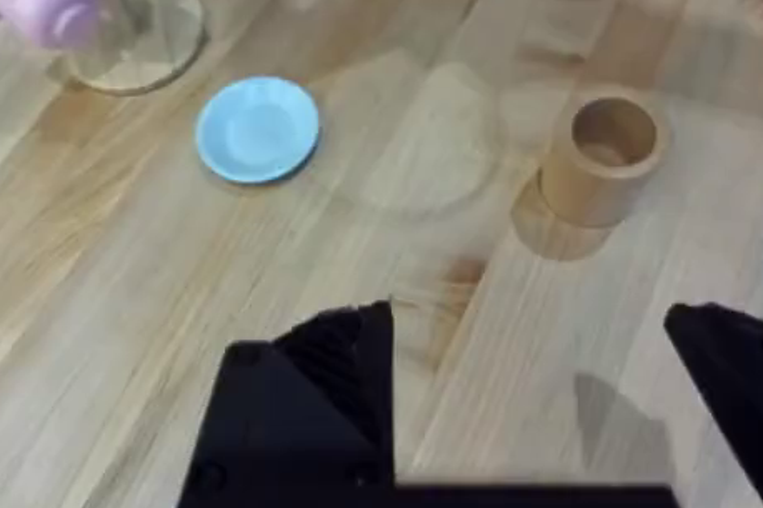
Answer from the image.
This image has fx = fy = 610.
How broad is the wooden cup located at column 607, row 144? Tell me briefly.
Just about 2.1 inches.

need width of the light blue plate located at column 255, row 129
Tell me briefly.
Probably around 3.1 inches.

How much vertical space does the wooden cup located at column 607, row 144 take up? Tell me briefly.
It's 2.3 inches tall.

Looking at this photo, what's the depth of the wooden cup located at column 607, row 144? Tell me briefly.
Depth: 14.3 inches.

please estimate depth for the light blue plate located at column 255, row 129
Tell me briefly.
Approximately 15.5 inches.

